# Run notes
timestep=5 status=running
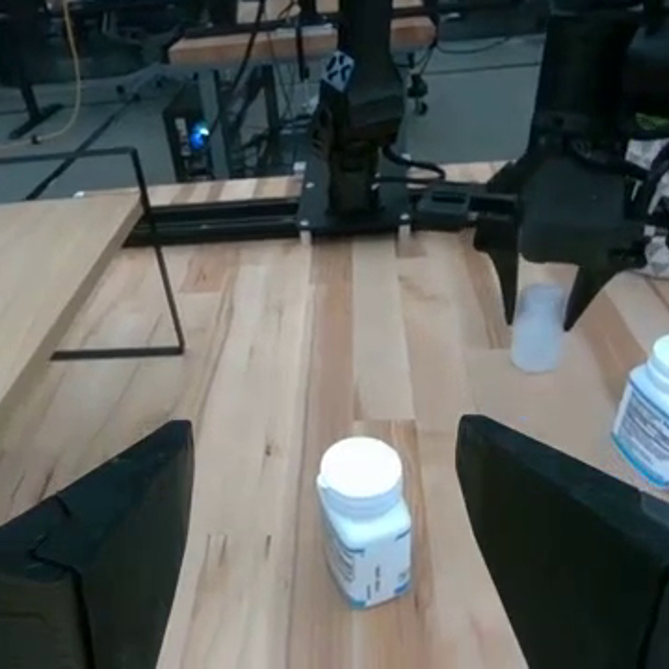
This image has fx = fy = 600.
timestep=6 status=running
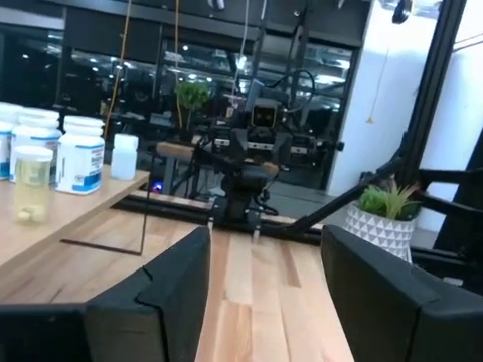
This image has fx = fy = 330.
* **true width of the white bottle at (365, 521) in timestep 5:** 41 millimeters.
